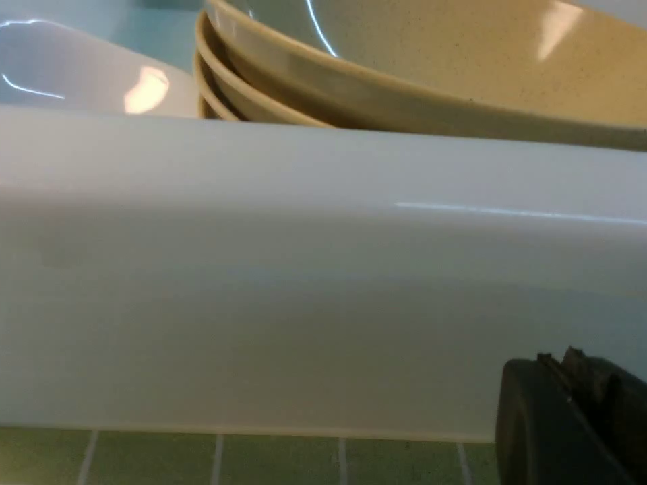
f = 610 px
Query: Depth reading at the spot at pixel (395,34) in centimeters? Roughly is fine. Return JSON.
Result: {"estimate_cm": 35}
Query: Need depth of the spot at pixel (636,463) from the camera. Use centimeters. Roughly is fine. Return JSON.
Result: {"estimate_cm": 9}
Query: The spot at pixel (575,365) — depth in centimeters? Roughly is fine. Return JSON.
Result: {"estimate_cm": 11}
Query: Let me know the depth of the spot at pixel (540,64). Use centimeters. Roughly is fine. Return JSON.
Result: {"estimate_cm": 33}
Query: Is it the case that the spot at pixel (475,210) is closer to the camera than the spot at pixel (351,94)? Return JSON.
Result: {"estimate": true}
